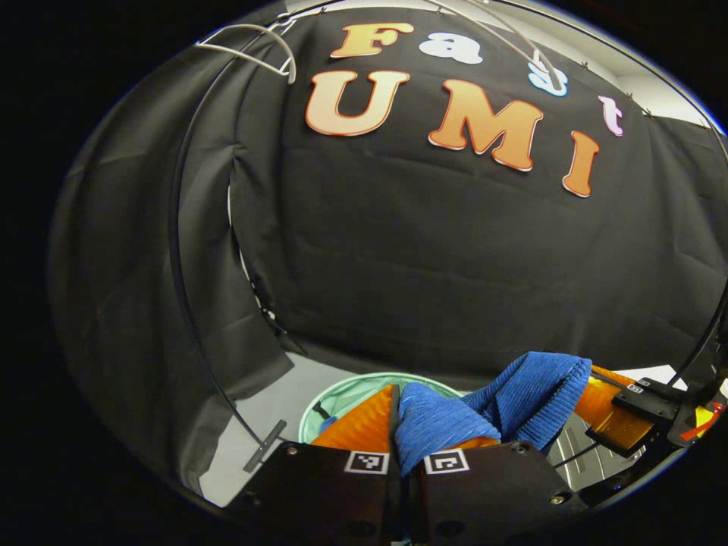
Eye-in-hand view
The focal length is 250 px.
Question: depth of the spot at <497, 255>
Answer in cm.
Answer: 70.2 centimeters

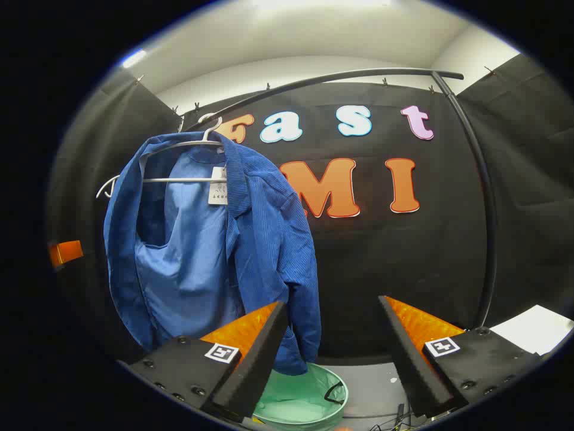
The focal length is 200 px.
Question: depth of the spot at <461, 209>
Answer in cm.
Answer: 70.4 centimeters

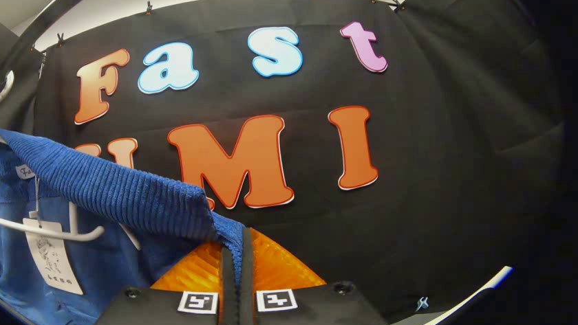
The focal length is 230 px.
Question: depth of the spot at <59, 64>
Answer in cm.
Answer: 52.5 centimeters

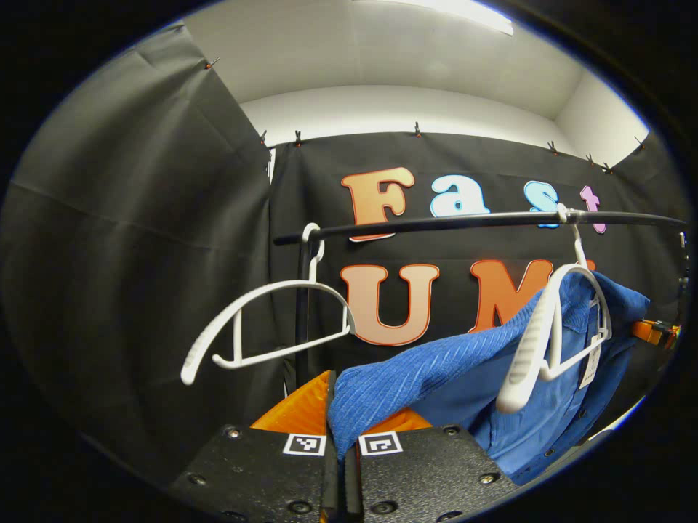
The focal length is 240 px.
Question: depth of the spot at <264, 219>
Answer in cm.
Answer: 83.1 centimeters

